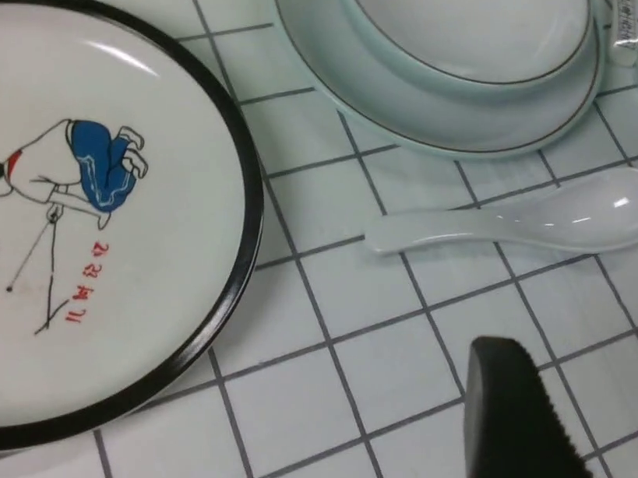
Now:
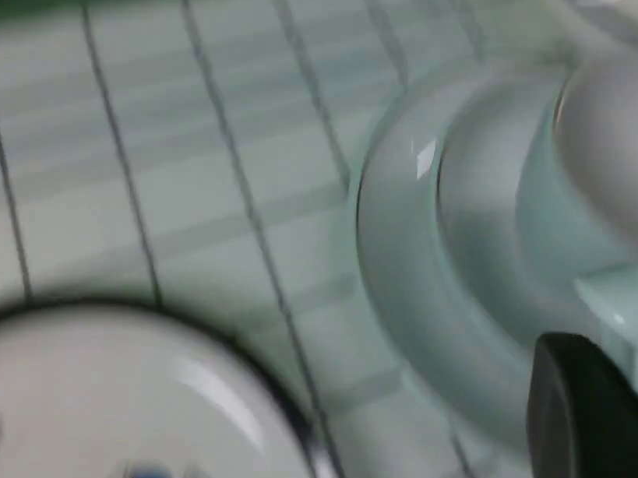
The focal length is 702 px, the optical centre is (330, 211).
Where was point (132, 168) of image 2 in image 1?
out of view
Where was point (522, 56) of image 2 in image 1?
out of view
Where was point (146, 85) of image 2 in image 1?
out of view
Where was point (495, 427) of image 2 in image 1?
[379, 120]
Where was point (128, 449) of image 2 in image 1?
[69, 111]
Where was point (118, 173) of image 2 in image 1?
out of view
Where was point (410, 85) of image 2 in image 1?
out of view
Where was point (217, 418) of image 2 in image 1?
[147, 91]
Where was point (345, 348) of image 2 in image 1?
[259, 59]
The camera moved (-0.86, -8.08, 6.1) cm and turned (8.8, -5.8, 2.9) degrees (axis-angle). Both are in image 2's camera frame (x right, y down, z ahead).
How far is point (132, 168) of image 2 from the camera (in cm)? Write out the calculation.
Match in image 1: out of view, so can't triangulate
Estimated depth ≈ 34.2 cm
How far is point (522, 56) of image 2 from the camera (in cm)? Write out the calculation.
Match in image 1: out of view, so can't triangulate
Estimated depth ≈ 40.7 cm
